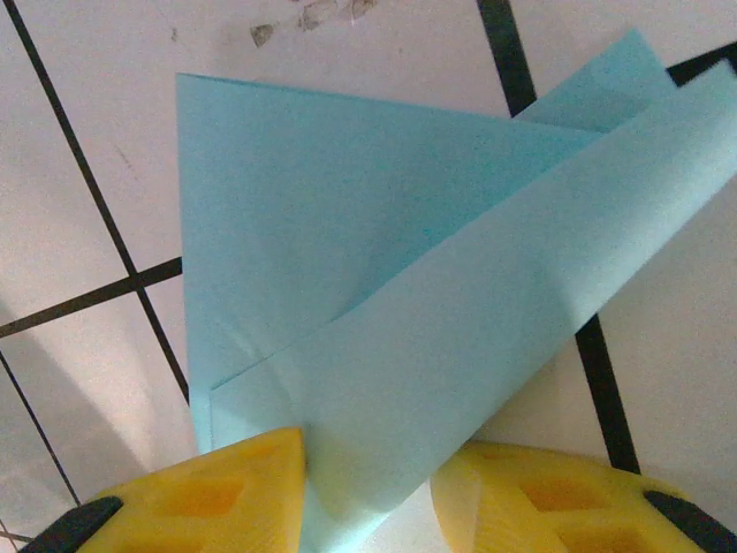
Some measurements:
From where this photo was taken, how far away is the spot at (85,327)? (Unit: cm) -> 12.4
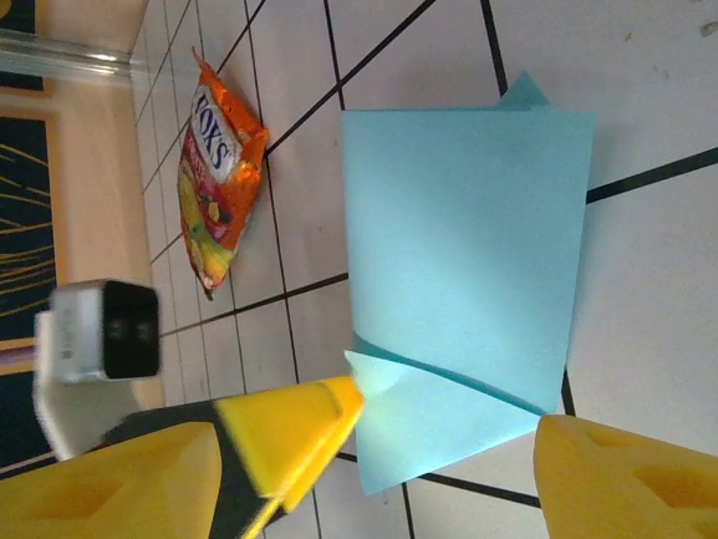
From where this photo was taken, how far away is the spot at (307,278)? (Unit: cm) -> 30.6
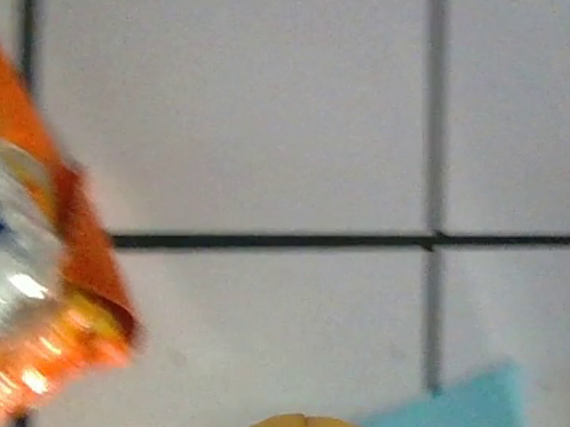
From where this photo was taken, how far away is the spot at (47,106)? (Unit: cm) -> 12.0
